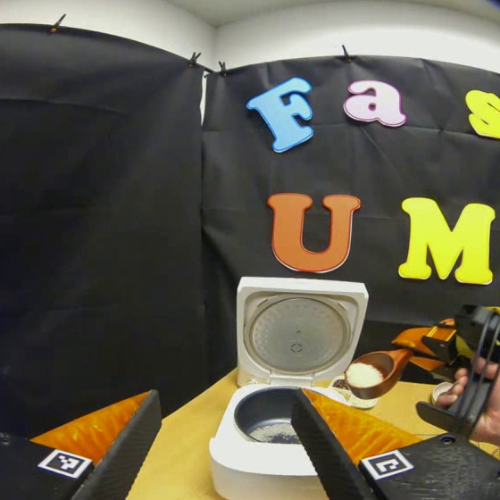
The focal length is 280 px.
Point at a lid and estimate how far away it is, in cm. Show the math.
Pixel: (300, 315)
Endpoints: (236, 328), (359, 335)
Size in pixels = sqrt((359 - 236)^2 + (335 - 328)^2) = 123 px
Real size ≈ 20.9 cm
Distance = focal length * real size / size in pixels = 280 * 20.9 / 123 = 47.6 cm
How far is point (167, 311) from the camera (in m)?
0.899
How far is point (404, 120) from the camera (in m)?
0.673
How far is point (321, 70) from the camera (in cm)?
74.3
